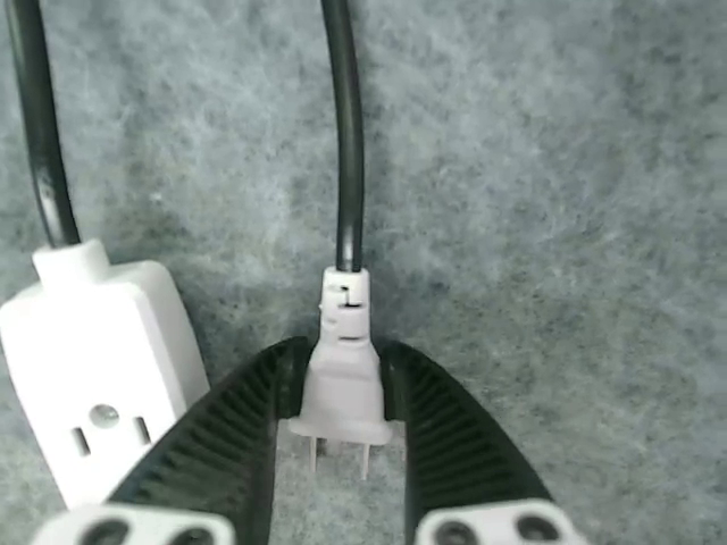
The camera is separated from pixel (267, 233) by 115 mm.
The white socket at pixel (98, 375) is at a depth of 98 mm.
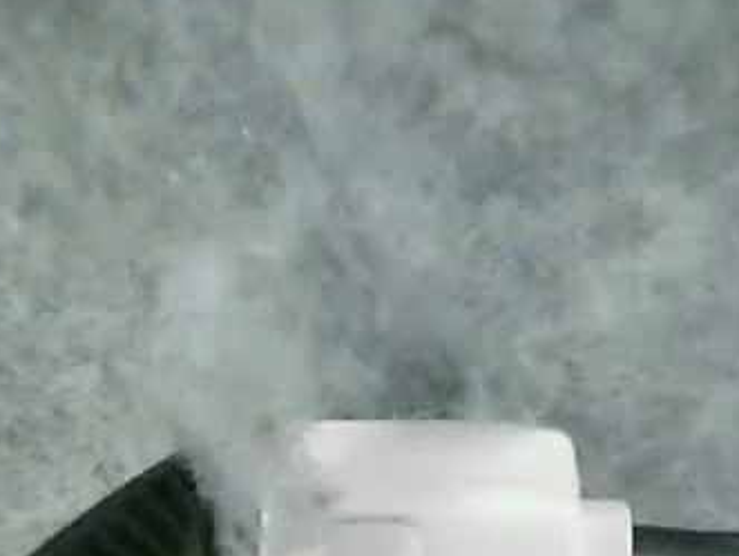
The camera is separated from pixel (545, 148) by 138 mm.
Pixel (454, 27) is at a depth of 132 mm.
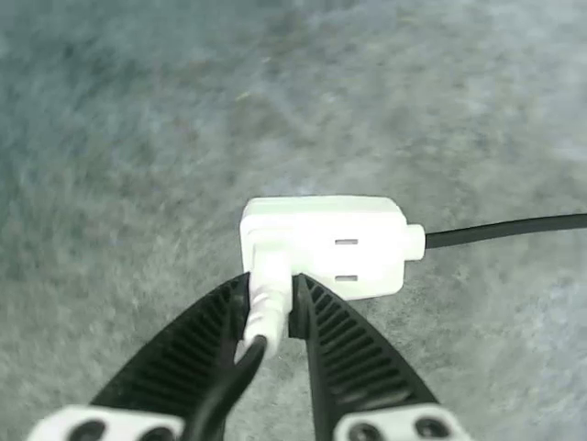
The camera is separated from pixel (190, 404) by 79 mm.
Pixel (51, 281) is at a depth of 145 mm.
